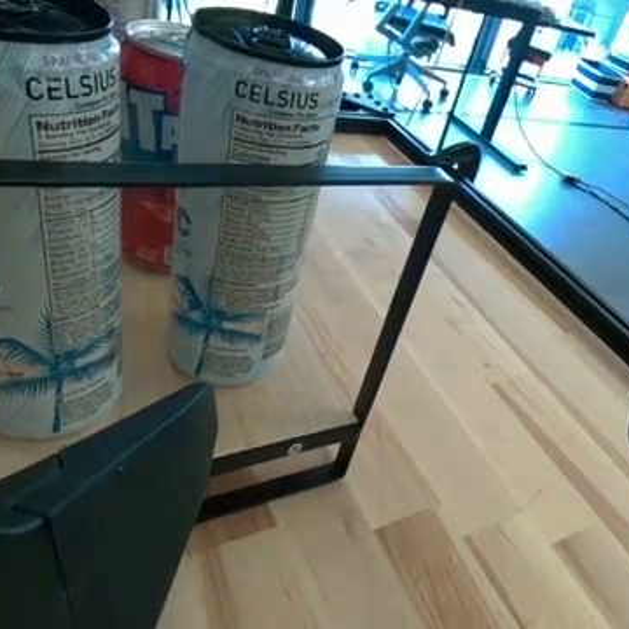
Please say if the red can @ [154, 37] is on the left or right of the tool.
left
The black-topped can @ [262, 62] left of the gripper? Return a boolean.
true
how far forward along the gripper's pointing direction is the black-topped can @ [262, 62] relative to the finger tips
10.4 centimetres
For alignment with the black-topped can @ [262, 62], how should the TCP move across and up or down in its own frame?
left by 5.0 centimetres; up by 6.8 centimetres
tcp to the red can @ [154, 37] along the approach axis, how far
19.8 centimetres
